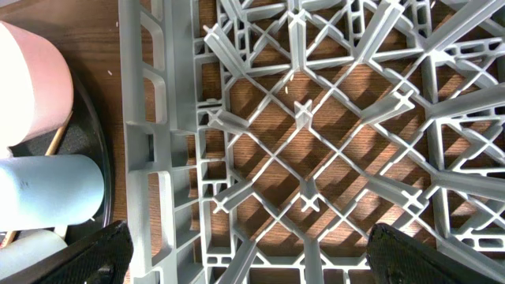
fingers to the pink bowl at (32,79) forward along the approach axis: 5.8 inches
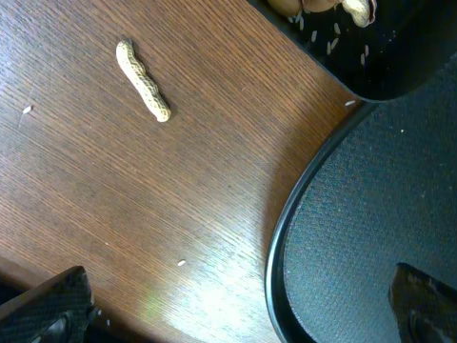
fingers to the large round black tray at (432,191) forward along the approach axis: 4.6 inches
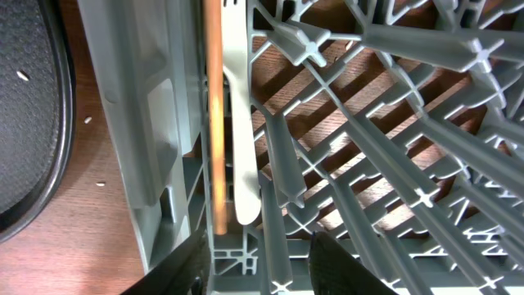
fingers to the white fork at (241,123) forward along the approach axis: 3.0 inches
